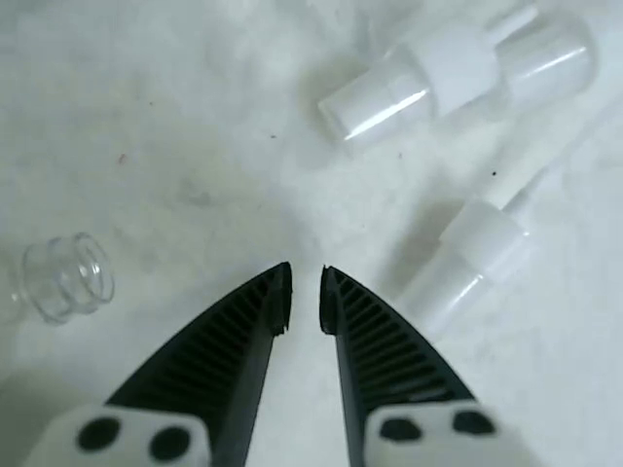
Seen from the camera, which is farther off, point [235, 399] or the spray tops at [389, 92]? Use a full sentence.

When point [235, 399] and the spray tops at [389, 92] are compared by camera distance, the farther is the spray tops at [389, 92].

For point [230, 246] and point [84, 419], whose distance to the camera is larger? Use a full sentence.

Between point [230, 246] and point [84, 419], the one lying at greater depth is point [230, 246].

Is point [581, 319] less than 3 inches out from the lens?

Nope

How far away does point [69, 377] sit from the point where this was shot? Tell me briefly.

The camera sees point [69, 377] at a depth of 5.4 inches.

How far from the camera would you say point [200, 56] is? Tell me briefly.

The picture puts point [200, 56] at a depth of 4.9 inches.

